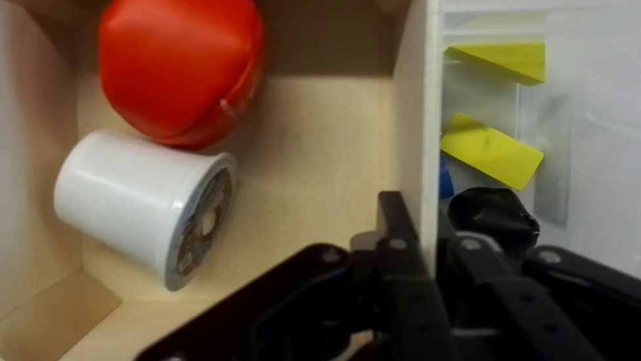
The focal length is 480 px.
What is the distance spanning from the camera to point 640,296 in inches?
4.12

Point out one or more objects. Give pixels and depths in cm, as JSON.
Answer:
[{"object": "small white pod cup", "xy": [125, 192], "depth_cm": 15.2}, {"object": "red soft block", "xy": [177, 58], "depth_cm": 14.2}, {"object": "box", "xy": [321, 136], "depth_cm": 19.2}]

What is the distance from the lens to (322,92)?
190 millimetres

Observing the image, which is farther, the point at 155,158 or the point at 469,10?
the point at 469,10

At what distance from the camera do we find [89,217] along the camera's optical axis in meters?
0.157

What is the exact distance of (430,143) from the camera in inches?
5.34

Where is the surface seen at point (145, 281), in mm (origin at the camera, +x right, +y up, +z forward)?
(-73, -42, 200)

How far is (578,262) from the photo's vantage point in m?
0.119

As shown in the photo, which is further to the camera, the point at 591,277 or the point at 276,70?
the point at 276,70

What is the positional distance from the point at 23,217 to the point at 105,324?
5.1cm

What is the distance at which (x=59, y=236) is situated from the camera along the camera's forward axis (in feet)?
0.597

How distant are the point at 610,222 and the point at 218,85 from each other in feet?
1.087

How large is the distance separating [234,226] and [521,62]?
216 millimetres

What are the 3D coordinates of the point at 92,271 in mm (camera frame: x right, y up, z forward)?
(-95, -38, 199)

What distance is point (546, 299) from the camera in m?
0.098

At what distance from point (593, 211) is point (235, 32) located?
0.319m

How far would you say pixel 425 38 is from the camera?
13.4cm

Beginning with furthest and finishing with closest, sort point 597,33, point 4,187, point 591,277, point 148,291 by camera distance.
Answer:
1. point 597,33
2. point 148,291
3. point 4,187
4. point 591,277
